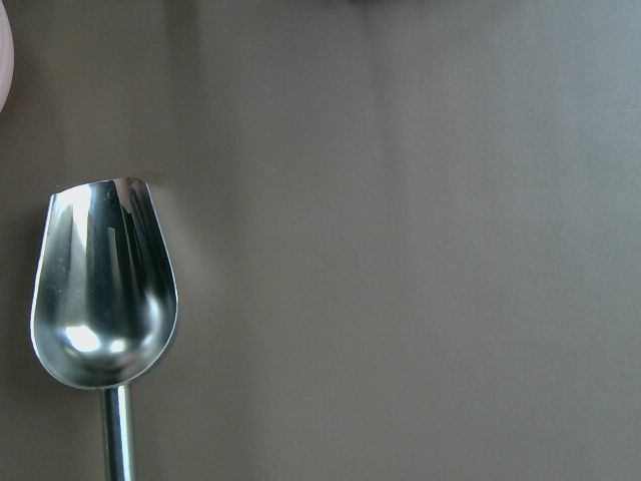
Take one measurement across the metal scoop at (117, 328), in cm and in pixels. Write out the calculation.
Real span: about 9.2 cm
Edge pixels: (31, 317), (171, 335)
Span in pixels = sqrt((171 - 31)^2 + (335 - 317)^2) = 141 px
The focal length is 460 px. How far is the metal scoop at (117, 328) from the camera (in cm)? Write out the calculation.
Distance from the camera = focal length * real span / span in pixels = 460 * 9.2 / 141 = 30.0 cm
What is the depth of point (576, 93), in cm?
35.2
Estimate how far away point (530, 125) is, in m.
0.35
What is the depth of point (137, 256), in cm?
32.5
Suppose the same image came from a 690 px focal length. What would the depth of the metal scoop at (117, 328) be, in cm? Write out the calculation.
Distance from the camera = focal length * real span / span in pixels = 690 * 9.2 / 141 = 45.0 cm
